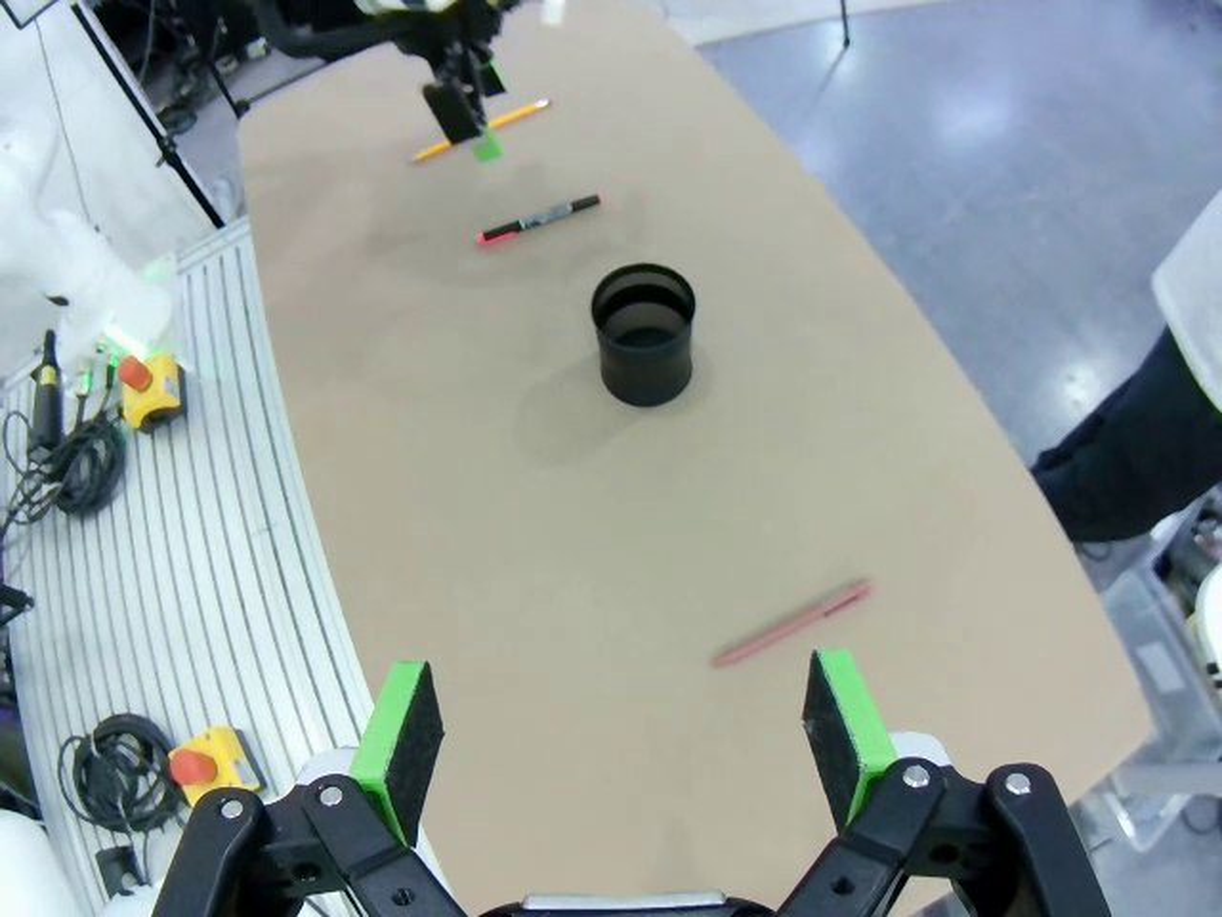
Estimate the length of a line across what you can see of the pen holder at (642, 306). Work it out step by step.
Physical size ≈ 12.1 cm
Edge pixels: (643, 264), (643, 405)
Size in the image = 405 - 264 = 141 px
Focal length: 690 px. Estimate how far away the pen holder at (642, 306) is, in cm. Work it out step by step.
Distance from the camera = focal length · physical size / size in the image = 690 · 12.1 / 141 = 59.2 cm
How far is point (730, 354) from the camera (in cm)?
61.8
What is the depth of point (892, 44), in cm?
210.8
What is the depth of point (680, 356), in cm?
55.1
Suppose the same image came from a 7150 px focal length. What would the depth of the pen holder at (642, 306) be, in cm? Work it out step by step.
Distance from the camera = focal length · physical size / size in the image = 7150 · 12.1 / 141 = 613.6 cm
